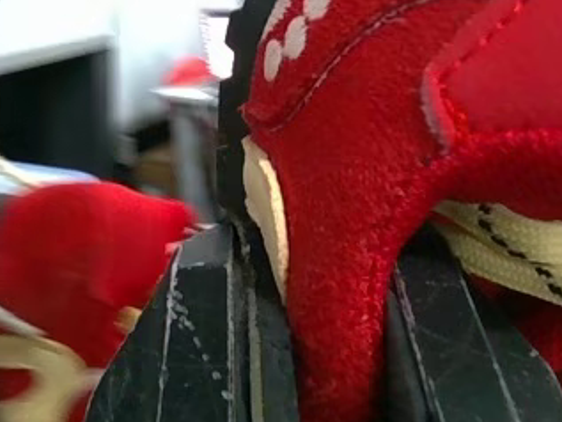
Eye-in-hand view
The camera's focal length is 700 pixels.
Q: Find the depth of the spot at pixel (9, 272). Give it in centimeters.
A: 19.2 cm
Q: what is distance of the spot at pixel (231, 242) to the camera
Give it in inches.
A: 3.0 in
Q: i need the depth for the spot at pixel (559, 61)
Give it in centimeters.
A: 6.6 cm
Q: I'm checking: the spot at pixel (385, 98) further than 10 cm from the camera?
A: No
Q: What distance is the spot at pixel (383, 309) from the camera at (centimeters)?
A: 6.9 cm
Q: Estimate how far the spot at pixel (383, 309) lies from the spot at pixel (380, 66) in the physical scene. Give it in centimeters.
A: 2.5 cm
